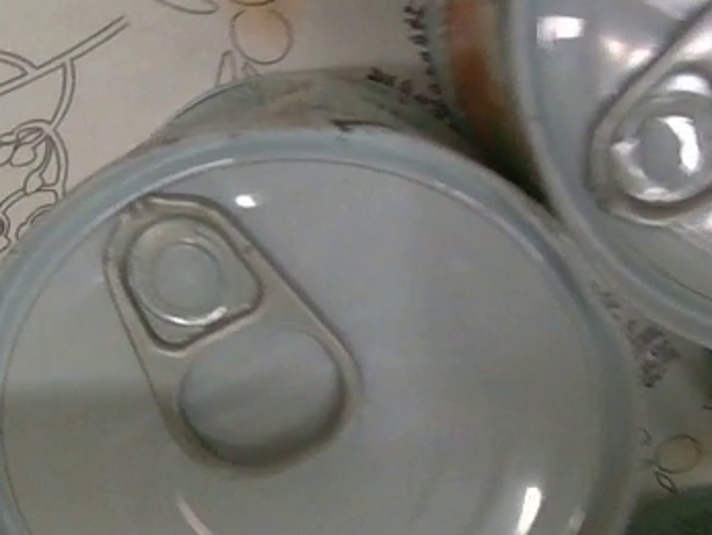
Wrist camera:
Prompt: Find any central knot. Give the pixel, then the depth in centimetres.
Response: I can't tell, because I don't see any central knot.

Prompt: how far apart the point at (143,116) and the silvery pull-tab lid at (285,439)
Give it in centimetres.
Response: It's about 7 cm.

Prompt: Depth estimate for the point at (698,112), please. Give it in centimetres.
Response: The depth is 8 cm.

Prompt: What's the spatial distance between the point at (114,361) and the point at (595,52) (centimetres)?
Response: Approximately 6 cm.

